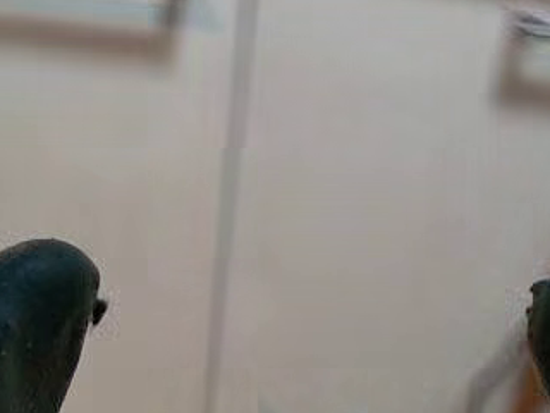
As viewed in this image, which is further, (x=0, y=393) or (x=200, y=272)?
(x=200, y=272)

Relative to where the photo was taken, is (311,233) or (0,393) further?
(311,233)

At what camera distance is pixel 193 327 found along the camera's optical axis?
666 mm

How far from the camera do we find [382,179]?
57.4 centimetres

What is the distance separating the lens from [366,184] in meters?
0.577

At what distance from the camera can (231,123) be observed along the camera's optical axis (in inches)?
21.80

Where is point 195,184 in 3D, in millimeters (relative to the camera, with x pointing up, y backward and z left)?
(18, -583, 67)

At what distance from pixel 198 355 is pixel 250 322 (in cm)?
6.9

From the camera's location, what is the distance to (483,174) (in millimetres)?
566

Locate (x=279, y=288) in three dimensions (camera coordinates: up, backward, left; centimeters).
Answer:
(-7.5, -63.6, -0.4)

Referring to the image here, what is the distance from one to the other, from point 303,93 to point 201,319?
246 millimetres

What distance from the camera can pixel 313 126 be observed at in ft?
1.816

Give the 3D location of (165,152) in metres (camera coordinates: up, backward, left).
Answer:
(0.044, -0.568, 0.090)

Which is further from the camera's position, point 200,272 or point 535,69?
point 200,272

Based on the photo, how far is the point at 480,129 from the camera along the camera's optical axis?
21.53 inches

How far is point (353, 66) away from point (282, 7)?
69 mm

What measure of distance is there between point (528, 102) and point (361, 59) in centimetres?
13.2

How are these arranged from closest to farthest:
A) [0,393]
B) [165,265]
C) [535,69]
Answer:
[0,393], [535,69], [165,265]

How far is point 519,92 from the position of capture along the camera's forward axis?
1.737 feet

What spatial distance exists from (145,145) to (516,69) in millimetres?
293

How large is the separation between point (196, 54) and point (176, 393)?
366 mm

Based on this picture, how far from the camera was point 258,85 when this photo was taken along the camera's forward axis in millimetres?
538

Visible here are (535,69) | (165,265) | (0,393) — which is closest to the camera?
(0,393)
